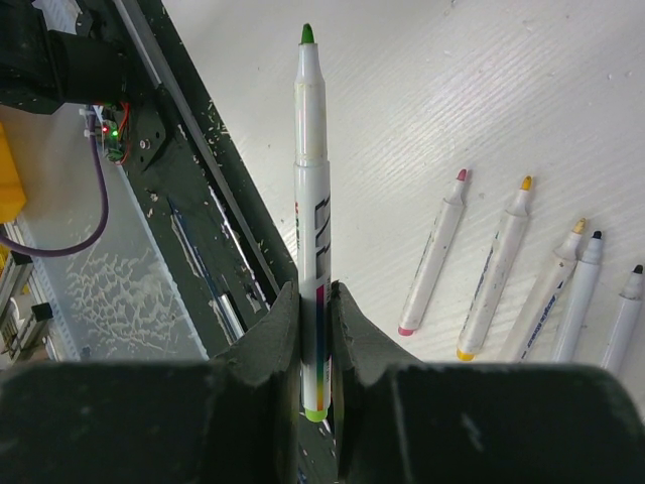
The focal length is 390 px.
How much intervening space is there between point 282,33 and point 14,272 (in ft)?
2.285

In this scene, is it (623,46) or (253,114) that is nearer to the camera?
(623,46)

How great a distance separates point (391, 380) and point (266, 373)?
0.118 feet

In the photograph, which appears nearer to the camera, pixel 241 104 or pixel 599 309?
pixel 599 309

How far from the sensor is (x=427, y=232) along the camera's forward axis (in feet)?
0.798

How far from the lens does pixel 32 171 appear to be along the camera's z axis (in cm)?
61.6

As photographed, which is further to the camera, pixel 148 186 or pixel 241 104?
pixel 148 186

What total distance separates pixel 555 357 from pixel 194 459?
220mm

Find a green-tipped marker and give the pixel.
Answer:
(310,193)

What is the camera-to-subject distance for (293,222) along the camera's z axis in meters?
0.309

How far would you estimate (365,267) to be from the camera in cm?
27.5

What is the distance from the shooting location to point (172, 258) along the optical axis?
41.1 centimetres

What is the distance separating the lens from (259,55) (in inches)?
11.81

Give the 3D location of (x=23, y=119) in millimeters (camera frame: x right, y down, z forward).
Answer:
(-462, -192, 603)

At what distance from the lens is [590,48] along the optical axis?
0.179 metres

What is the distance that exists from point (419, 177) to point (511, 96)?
6.5 centimetres

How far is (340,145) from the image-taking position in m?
0.270

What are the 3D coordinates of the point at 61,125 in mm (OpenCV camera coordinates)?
(-351, -159, 525)
